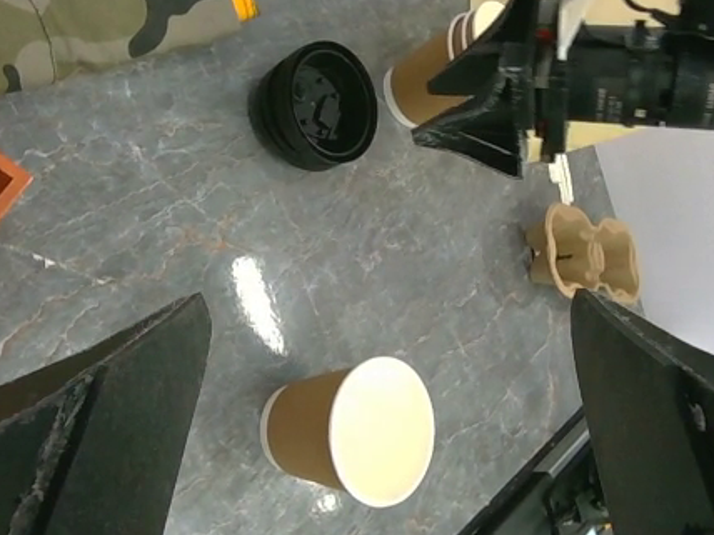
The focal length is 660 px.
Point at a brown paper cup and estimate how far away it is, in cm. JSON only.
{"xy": [349, 430], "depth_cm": 37.9}
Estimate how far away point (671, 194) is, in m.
0.893
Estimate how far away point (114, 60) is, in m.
0.398
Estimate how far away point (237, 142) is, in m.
0.477
